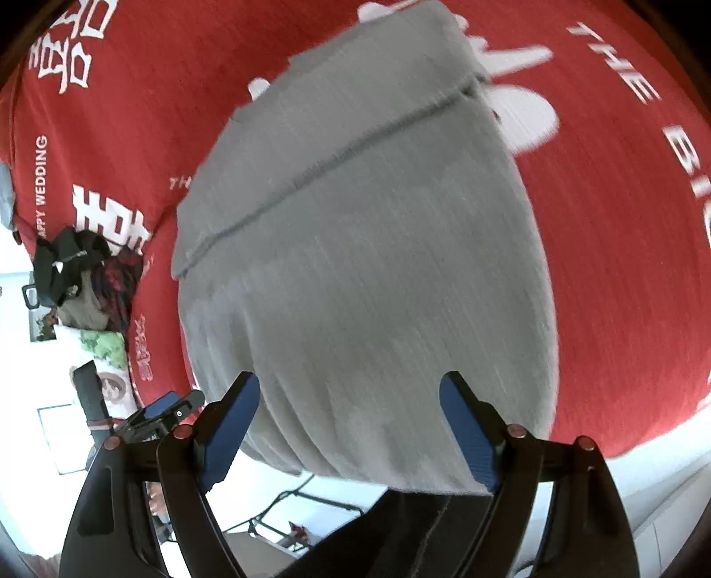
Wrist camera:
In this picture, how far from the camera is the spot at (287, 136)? 22.1 cm
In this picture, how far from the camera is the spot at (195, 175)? 37.7 cm
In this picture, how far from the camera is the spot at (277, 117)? 23.5 cm
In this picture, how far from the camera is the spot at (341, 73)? 18.8 cm
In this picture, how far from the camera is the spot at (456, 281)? 13.9 cm
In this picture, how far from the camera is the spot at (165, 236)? 52.5 cm
